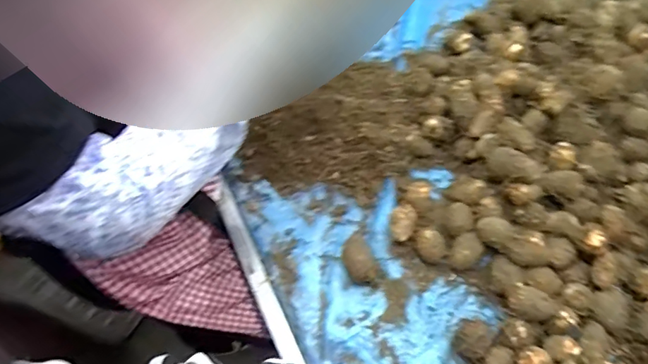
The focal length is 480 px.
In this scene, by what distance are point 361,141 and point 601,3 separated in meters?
0.44

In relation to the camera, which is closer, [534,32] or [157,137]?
[157,137]

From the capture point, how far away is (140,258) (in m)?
0.61

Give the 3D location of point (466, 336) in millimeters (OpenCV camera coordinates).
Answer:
(159, 173, 511)

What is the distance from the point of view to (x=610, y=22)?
701mm

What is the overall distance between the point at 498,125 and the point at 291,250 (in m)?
0.33

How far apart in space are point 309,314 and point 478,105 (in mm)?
364

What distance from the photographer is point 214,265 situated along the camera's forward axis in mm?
671

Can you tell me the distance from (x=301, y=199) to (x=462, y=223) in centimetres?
22.3

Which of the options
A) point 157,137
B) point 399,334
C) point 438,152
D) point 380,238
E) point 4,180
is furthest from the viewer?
point 438,152

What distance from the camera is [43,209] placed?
1.406 ft

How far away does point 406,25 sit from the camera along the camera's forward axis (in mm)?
835

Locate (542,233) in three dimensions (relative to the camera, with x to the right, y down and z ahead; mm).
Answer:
(276, 64, 574)

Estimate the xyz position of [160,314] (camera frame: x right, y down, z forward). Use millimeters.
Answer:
(-206, 172, 653)

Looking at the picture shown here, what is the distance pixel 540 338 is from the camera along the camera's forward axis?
514mm

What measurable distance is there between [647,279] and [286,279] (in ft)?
1.43

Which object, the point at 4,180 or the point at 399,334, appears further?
the point at 399,334

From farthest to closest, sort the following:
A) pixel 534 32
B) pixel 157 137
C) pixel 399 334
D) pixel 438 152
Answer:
pixel 534 32, pixel 438 152, pixel 399 334, pixel 157 137

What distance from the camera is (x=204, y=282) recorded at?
0.67 metres

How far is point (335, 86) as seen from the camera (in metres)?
0.77

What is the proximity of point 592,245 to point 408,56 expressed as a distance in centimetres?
41.5

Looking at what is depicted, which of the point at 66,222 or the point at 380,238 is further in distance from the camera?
the point at 380,238

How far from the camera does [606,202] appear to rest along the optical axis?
1.878 feet
